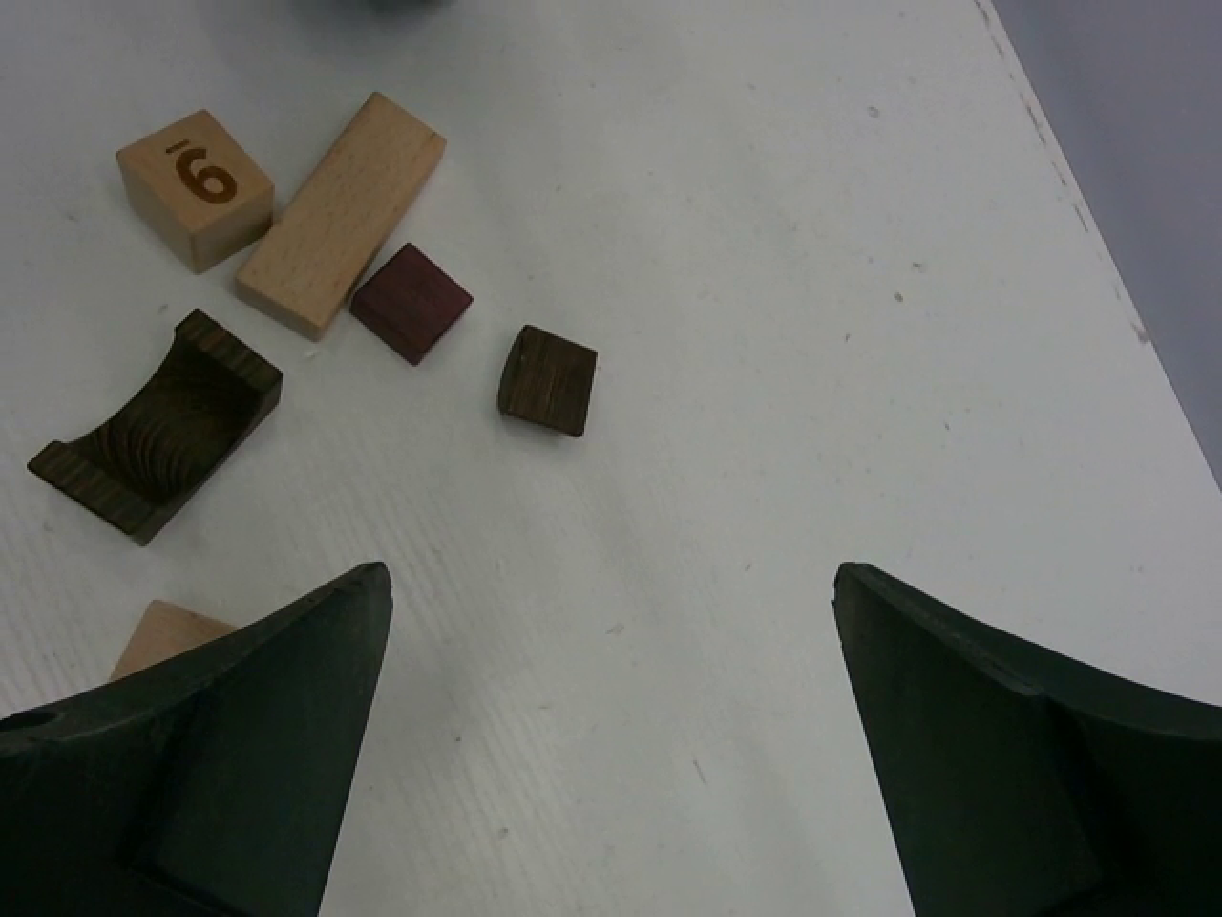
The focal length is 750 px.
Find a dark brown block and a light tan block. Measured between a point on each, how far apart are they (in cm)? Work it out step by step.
Dark brown block: pixel (548, 371), depth ~ 26.3 cm
Light tan block: pixel (350, 205), depth ~ 24.6 cm
Offset in the image plane ~ 8.3 cm
Depth offset = 26.3 - 24.6 = 1.7 cm
Distance = sqrt(offset in the image plane**2 + depth offset**2) = sqrt(8.3**2 + 1.7**2) = 8.5 cm
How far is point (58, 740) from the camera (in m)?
0.06
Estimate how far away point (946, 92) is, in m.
0.42
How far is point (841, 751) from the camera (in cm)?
30.6
